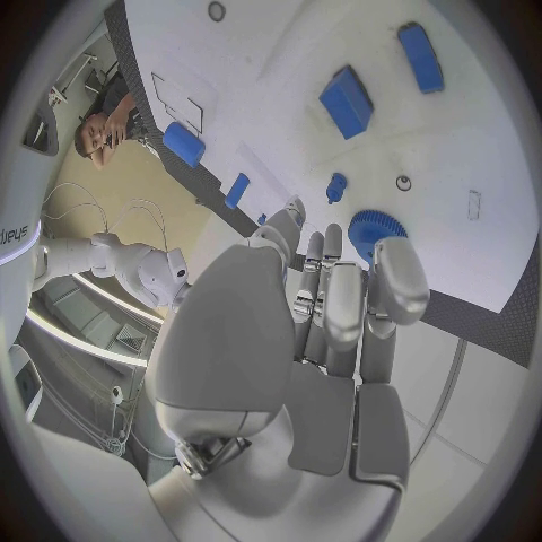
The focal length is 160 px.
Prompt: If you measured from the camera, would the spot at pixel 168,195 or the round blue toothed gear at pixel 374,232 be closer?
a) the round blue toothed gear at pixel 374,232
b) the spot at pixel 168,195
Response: a) the round blue toothed gear at pixel 374,232

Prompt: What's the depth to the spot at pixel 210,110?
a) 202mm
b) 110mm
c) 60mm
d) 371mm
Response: b) 110mm

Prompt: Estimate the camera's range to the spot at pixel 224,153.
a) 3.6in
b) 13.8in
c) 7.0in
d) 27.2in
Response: c) 7.0in

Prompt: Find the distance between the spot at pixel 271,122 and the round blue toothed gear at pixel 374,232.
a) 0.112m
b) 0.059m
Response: a) 0.112m

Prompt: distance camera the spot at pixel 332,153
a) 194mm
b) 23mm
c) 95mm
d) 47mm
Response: c) 95mm

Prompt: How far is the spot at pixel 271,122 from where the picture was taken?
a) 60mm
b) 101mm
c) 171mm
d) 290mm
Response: b) 101mm

